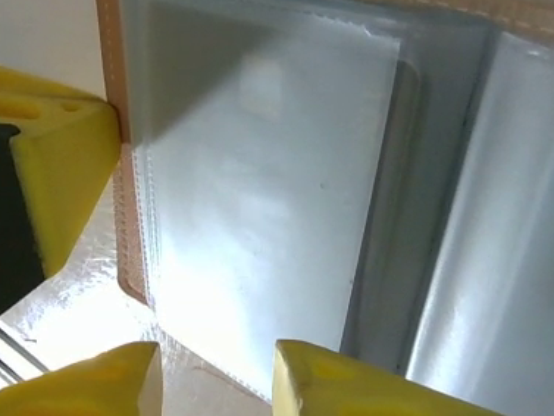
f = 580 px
Tell me the distance from the camera to the sleeve at (259, 193). I'd estimate 11.5 centimetres.
Tell me the distance from the camera to the spot at pixel (394, 134). I'd estimate 9.2 centimetres.
Tell me the distance from the camera to the spot at pixel (294, 331). I'd estimate 12.9 centimetres.
Tell me the distance from the camera to the spot at pixel (535, 391). I'd estimate 10.2 centimetres.
Tell me the distance from the camera to the spot at pixel (503, 75). I'd estimate 8.1 centimetres.
Tell me the distance from the camera to the spot at pixel (58, 366). I'd estimate 24.8 centimetres.
Depth of the spot at pixel (172, 22) from the viewer? The camera is 11.1 centimetres from the spot at pixel (172, 22).
For the log: distance between the sleeve at (259, 193) and the spot at pixel (394, 134)? approx 3.3 centimetres
